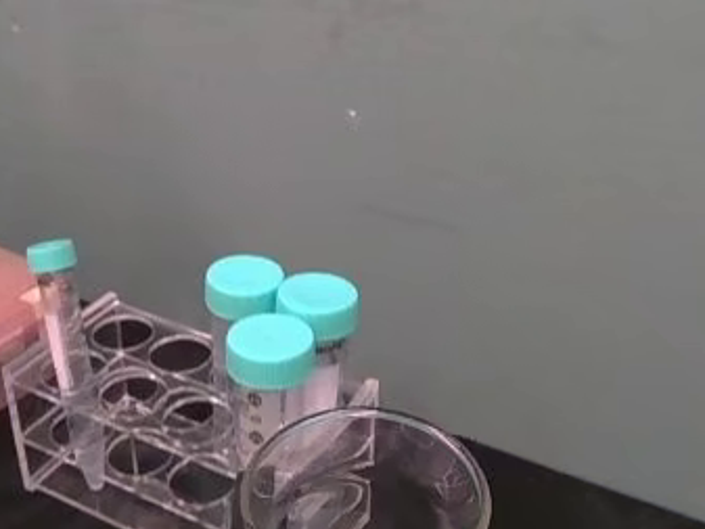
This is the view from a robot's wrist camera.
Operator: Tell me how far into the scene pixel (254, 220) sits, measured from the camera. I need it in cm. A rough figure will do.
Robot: 83
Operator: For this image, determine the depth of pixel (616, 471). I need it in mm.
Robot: 771
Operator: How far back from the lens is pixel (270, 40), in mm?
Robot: 727
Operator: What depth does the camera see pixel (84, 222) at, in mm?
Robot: 946
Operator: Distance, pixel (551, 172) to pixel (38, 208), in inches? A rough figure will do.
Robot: 24
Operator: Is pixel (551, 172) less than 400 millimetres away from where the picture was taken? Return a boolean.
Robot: false
